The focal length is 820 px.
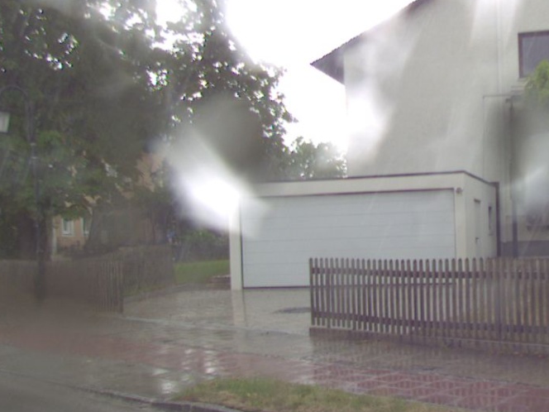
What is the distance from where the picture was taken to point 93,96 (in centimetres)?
2368

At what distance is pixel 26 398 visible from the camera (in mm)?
9504

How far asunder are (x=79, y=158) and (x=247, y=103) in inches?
257

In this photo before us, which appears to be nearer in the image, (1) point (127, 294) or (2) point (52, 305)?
(2) point (52, 305)

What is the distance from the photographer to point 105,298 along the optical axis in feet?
54.9

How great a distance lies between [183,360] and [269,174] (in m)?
13.4

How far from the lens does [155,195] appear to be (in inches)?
1853

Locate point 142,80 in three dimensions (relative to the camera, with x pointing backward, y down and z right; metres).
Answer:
(-24.60, -3.43, -3.63)

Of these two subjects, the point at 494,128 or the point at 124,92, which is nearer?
the point at 124,92

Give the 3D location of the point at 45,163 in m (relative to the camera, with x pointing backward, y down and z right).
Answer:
(-21.85, -0.99, -5.59)

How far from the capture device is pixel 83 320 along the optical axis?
1710 centimetres

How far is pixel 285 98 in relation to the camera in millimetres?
26563

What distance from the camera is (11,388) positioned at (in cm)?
1013

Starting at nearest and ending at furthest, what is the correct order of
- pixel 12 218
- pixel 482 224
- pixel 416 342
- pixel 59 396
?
pixel 59 396 < pixel 416 342 < pixel 482 224 < pixel 12 218

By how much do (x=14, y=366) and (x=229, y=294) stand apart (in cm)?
947

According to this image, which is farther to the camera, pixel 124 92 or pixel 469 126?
pixel 469 126

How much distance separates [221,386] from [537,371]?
3.56 m

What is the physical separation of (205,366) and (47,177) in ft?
46.2

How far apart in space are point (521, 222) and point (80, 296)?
43.3 feet

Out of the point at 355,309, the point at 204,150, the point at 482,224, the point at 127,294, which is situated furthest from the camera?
the point at 204,150

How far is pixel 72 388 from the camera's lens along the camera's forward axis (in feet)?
32.2

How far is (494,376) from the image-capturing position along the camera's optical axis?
9.63 meters

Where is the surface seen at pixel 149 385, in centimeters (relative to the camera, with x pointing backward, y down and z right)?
(-957, 199, -138)
